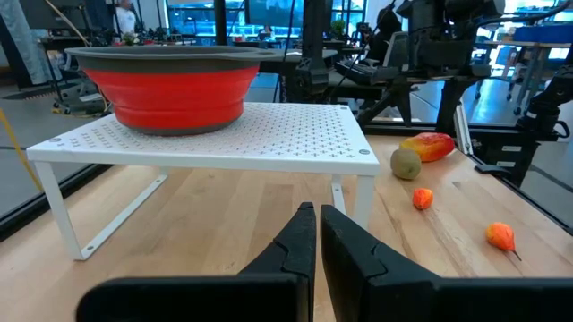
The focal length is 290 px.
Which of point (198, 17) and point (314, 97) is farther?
point (198, 17)

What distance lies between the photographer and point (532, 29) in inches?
134.71

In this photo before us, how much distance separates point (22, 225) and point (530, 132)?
40.18 inches

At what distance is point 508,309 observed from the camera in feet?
0.118

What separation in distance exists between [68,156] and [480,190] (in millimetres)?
568

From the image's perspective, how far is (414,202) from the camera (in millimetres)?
432

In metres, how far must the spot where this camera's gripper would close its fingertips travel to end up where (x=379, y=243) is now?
0.038

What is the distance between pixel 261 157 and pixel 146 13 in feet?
15.704

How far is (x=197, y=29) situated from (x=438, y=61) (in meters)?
4.503

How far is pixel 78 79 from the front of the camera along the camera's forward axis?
397.9 centimetres

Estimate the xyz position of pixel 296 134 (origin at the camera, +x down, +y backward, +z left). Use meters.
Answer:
(-0.031, -0.307, -0.009)

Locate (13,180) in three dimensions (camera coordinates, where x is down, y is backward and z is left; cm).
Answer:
(12.1, -218.7, 209.4)

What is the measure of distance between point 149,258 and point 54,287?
88mm

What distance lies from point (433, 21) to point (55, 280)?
23.80 inches

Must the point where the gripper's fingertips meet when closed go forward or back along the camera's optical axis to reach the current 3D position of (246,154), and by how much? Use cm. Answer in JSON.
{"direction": "forward", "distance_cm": 14.6}

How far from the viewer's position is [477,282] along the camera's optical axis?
35 millimetres

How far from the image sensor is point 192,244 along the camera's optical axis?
35.1 centimetres

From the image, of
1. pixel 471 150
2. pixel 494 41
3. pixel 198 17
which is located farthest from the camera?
pixel 198 17

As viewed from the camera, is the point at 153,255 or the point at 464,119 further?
the point at 464,119

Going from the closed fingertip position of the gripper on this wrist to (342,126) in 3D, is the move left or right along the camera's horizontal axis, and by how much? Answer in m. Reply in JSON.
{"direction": "right", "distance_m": 0.052}

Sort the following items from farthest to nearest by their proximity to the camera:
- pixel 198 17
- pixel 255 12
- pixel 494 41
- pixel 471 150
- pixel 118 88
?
pixel 198 17
pixel 494 41
pixel 255 12
pixel 471 150
pixel 118 88

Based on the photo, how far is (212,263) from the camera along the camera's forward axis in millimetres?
323

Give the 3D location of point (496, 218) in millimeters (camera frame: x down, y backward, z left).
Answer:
(77, -408, -295)

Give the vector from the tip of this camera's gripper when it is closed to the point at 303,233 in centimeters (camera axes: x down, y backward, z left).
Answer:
(0.0, 3.0, 0.6)

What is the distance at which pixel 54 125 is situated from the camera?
3.283m

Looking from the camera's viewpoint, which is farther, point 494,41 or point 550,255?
point 494,41

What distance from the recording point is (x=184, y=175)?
1.687ft
